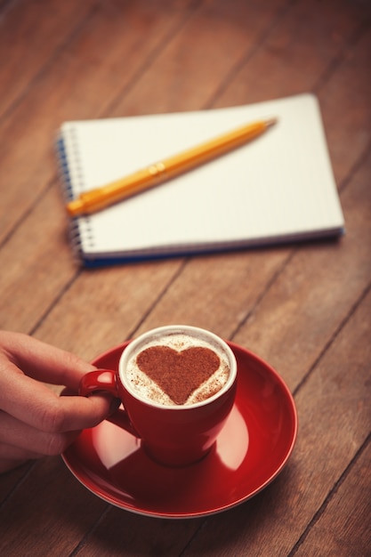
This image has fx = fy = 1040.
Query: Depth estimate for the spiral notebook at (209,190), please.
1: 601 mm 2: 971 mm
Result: 1
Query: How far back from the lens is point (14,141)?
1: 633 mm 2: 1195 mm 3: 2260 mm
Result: 1
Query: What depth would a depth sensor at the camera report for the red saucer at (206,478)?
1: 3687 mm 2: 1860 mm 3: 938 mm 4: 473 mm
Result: 4
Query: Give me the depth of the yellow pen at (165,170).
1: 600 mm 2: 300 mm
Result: 1
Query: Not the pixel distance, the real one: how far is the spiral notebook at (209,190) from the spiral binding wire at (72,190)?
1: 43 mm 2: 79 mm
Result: 2
